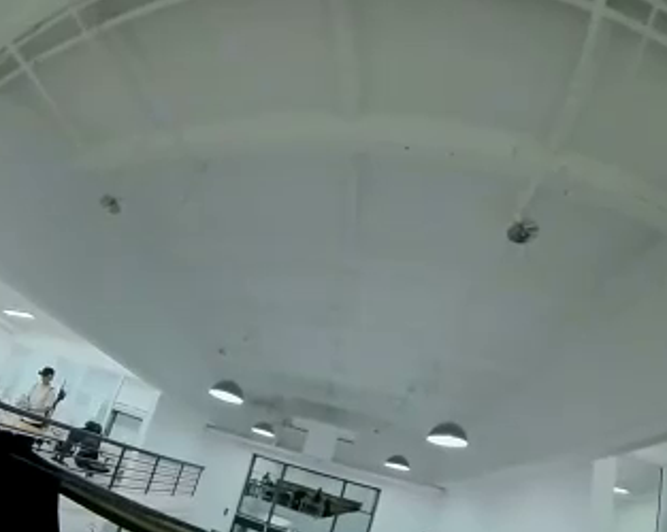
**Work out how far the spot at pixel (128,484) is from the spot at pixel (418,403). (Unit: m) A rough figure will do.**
5.1 m

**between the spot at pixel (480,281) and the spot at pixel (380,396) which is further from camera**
the spot at pixel (380,396)

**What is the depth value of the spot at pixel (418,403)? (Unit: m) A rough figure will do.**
4.8 m

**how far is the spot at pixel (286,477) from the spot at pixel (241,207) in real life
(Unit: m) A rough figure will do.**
5.8 m

